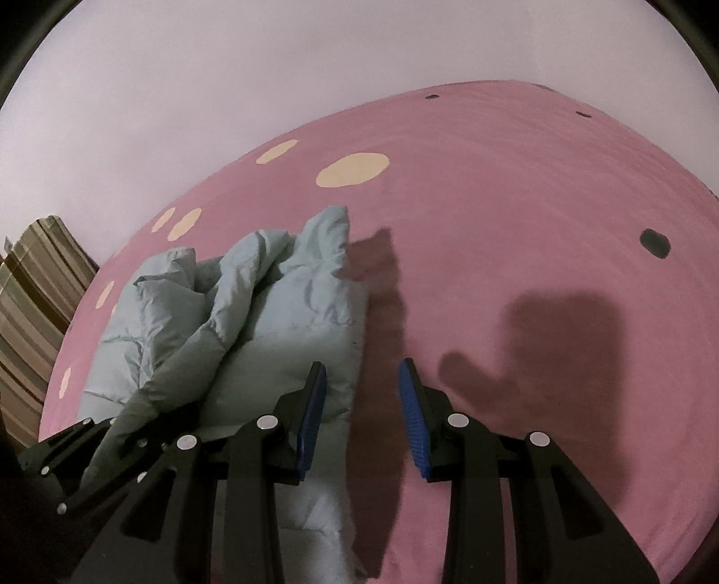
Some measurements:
[INFO] depth excess of the spot at (576, 159) over the spot at (265, 501): 19.7 centimetres
[INFO] farther object (the spot at (375, 213) | the spot at (561, 236)): the spot at (375, 213)
[INFO] depth to the spot at (165, 236): 50.7 centimetres
[INFO] distant one of the spot at (504, 284), the spot at (215, 140): the spot at (215, 140)
